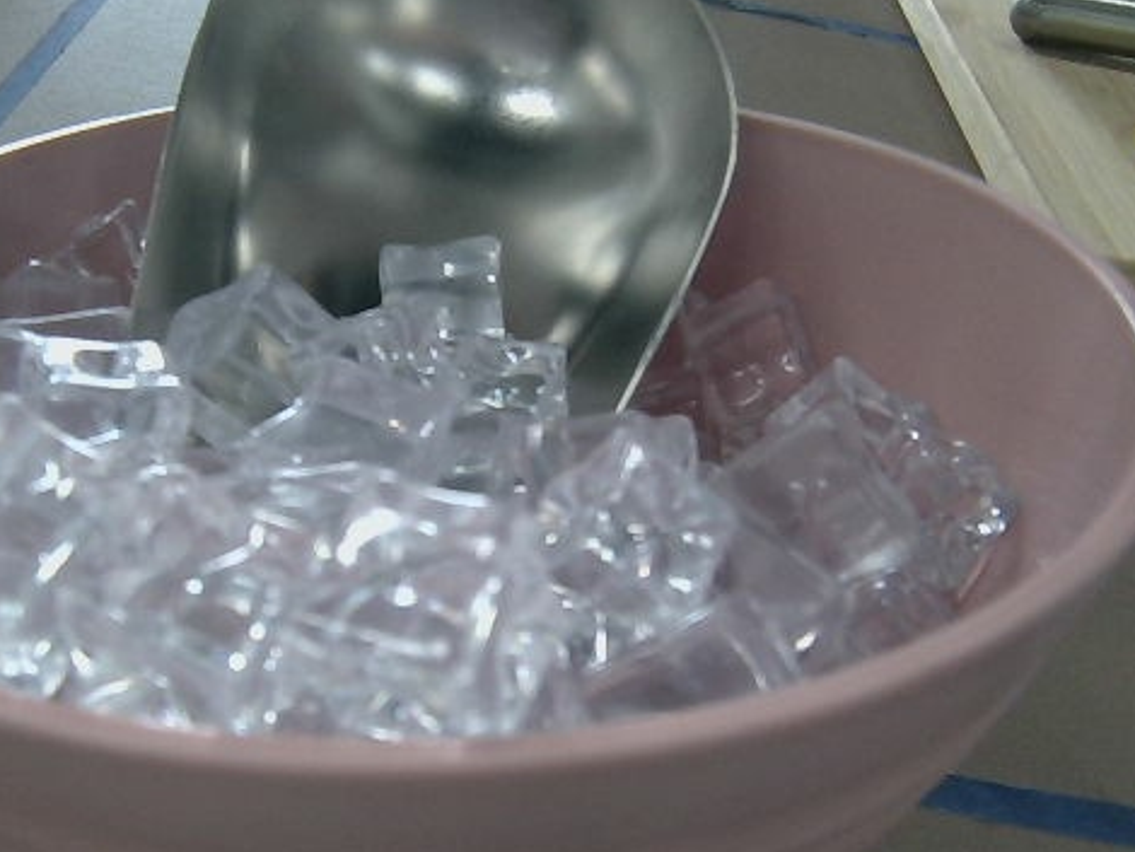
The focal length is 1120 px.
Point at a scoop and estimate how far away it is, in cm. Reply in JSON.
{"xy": [539, 102], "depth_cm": 20.6}
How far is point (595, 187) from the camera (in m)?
0.205
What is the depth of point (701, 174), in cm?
20.2
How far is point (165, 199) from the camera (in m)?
0.200
